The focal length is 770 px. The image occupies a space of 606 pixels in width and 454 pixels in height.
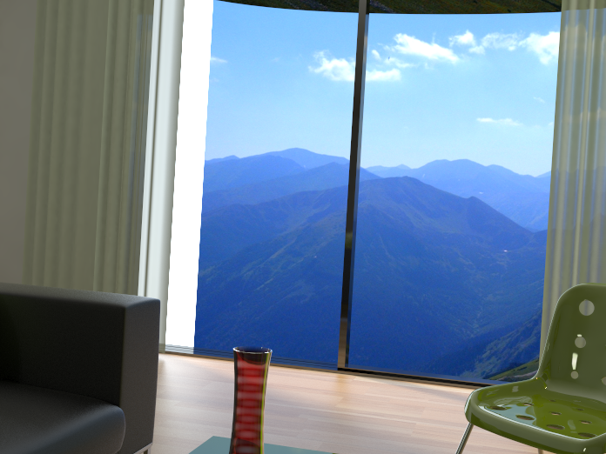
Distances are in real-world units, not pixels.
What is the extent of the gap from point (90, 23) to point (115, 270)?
152 cm

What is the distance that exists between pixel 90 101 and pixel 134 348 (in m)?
2.78

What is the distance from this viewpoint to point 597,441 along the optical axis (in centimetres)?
183

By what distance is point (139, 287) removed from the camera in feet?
15.3

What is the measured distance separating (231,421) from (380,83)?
787 centimetres

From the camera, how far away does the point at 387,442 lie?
316cm

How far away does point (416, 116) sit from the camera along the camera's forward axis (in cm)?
1049

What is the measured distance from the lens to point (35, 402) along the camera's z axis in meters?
2.08

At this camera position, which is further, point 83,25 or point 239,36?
point 239,36

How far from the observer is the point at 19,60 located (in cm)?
500

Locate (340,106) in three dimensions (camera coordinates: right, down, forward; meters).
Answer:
(0.52, -1.66, 10.62)

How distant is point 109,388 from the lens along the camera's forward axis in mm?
2254

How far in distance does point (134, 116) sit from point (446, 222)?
6.49 meters

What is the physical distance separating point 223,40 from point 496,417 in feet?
29.5

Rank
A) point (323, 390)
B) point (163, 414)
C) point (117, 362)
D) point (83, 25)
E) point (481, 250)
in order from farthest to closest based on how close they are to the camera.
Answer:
point (481, 250)
point (83, 25)
point (323, 390)
point (163, 414)
point (117, 362)

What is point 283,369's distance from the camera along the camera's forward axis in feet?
14.7

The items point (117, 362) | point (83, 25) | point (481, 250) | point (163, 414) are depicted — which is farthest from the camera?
point (481, 250)

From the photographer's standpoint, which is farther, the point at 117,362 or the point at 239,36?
the point at 239,36

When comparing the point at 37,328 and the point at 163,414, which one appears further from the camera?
the point at 163,414

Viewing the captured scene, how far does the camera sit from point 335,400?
150 inches

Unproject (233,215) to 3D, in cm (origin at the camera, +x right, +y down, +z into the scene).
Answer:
(-95, -16, 1053)

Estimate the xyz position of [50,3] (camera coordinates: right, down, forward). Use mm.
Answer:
(-1576, -1397, 4784)

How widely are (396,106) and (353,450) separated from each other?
26.2 feet
